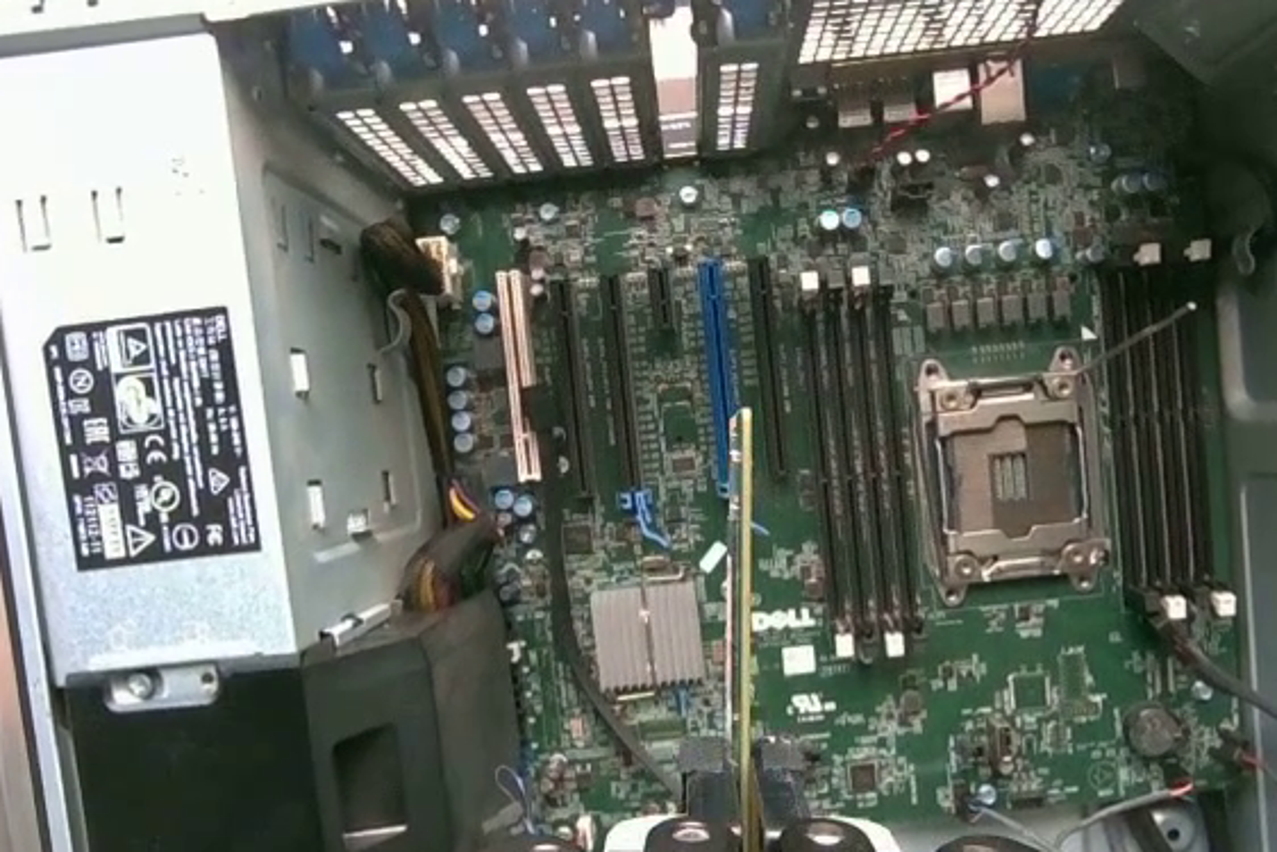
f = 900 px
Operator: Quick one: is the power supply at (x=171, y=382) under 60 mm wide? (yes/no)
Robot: no
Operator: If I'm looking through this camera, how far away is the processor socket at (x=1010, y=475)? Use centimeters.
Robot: roughly 37.0 cm
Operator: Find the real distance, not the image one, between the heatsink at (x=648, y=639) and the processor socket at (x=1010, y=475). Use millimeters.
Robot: roughly 164 mm
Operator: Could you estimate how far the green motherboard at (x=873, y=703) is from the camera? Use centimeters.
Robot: roughly 37.9 cm
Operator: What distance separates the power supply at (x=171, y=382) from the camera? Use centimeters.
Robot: roughly 23.2 cm
